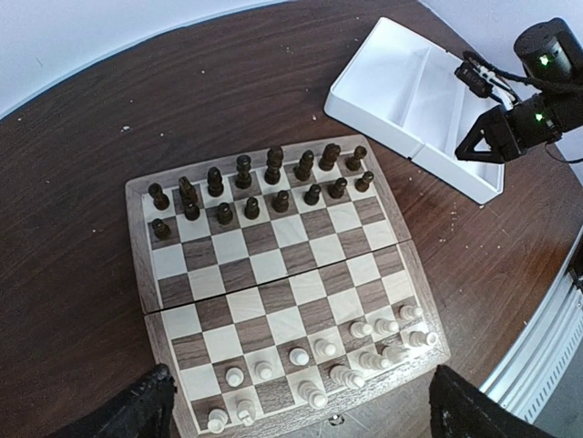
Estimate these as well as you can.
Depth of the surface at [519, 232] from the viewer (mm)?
397 mm
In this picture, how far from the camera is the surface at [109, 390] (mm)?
242 mm
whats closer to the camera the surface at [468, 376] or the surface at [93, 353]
the surface at [93, 353]
